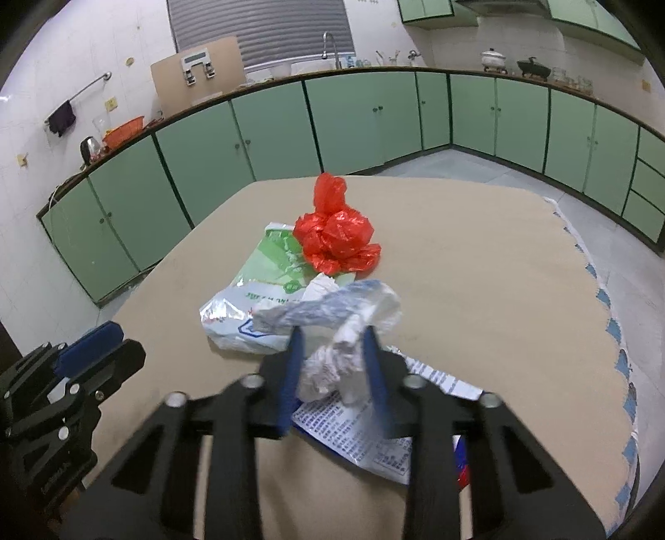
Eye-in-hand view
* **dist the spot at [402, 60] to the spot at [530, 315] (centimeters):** 256.4
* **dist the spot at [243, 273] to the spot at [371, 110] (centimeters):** 160.0
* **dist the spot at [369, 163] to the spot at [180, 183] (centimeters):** 120.7
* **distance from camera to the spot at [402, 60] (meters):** 1.684
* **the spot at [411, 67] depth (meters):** 1.349
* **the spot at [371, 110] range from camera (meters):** 1.403
